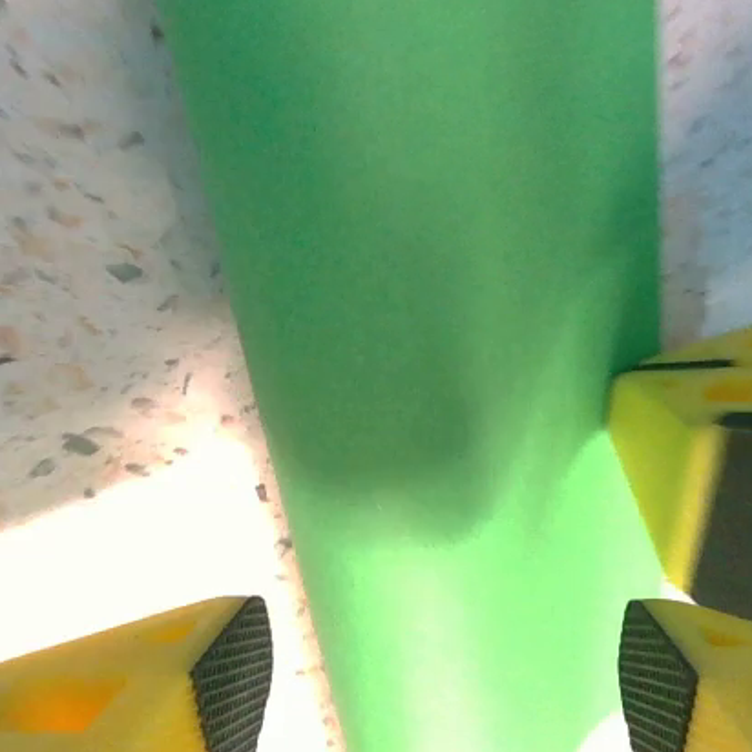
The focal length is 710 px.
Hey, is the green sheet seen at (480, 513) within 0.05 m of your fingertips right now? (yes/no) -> yes
